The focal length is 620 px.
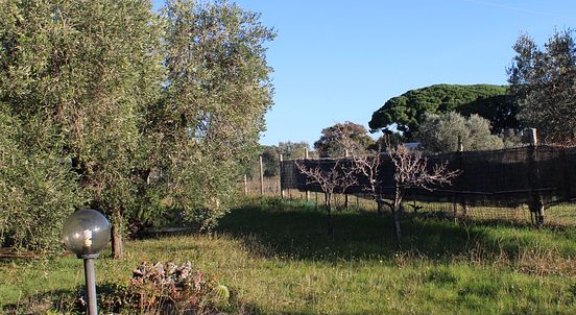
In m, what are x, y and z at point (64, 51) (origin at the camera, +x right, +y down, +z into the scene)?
(-3.18, -1.51, 8.95)

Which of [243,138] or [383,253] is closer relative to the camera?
[383,253]

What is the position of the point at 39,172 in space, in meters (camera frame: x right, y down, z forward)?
(-3.17, 0.19, 8.07)

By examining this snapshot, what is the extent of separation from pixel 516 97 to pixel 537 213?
1052 centimetres

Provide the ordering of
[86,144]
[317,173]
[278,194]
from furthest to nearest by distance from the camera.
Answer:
[278,194] > [317,173] > [86,144]

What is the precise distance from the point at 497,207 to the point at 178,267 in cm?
733

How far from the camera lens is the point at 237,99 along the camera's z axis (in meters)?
14.3

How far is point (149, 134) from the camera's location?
43.7 ft

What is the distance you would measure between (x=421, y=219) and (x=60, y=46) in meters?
9.24

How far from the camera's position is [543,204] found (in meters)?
12.0

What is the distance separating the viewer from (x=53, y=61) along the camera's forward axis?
8.96 m

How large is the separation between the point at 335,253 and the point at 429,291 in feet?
12.7

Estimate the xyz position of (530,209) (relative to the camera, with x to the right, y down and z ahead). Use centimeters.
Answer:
(490, 105, 1227)

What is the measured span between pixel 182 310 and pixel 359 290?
3012 mm

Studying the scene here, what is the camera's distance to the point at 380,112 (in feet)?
186

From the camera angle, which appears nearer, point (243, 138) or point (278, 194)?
point (243, 138)

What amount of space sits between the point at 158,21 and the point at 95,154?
2.88 m

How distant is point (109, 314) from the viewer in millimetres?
7756

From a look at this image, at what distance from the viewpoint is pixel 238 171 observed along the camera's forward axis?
1542 cm

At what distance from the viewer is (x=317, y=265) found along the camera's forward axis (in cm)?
1135

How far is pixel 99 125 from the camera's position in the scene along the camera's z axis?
964 centimetres

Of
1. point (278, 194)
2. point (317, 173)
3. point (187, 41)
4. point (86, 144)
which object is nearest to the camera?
point (86, 144)

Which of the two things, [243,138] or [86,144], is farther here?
[243,138]
